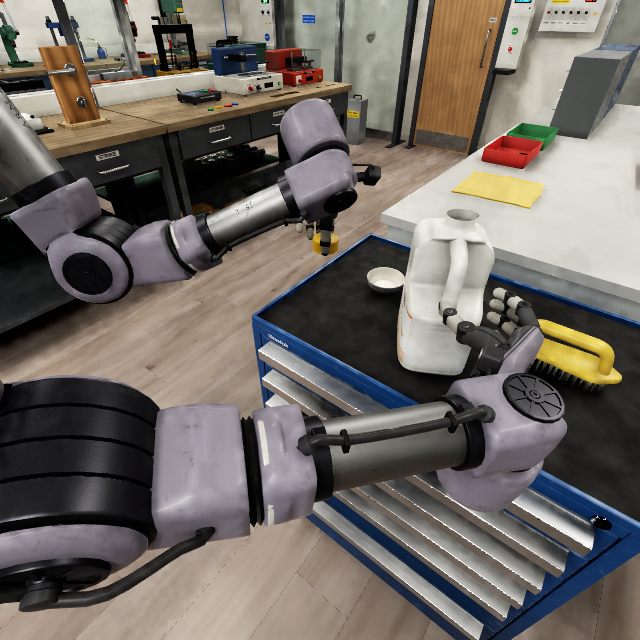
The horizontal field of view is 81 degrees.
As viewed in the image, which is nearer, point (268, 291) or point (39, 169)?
point (39, 169)

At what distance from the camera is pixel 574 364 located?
2.036 ft

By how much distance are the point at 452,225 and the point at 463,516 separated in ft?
1.497

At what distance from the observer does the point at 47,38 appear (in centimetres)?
396.0

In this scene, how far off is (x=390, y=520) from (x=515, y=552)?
26.3 cm

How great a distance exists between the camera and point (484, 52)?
3795mm

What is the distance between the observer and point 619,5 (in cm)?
327.2

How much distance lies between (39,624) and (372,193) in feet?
11.506

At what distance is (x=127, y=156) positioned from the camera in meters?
1.821

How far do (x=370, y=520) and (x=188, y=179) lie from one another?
10.309ft

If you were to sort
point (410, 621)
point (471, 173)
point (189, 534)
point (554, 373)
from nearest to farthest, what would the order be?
point (189, 534)
point (554, 373)
point (410, 621)
point (471, 173)

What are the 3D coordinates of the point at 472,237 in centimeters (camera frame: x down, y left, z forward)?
(-11.8, -21.9, 53.9)

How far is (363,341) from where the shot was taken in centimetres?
71.3

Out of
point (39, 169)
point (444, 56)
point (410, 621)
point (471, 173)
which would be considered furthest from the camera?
point (444, 56)

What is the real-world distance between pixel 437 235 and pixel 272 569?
1.149 meters

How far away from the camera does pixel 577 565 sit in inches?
21.54

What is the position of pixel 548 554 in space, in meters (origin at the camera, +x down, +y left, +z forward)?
(0.337, -0.328, 0.539)

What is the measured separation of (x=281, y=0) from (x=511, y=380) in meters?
3.678

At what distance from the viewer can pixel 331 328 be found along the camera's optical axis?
741 mm

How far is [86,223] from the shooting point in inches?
17.50

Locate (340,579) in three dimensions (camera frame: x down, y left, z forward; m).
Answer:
(0.801, -0.063, 1.158)

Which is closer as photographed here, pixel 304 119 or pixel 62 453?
pixel 62 453
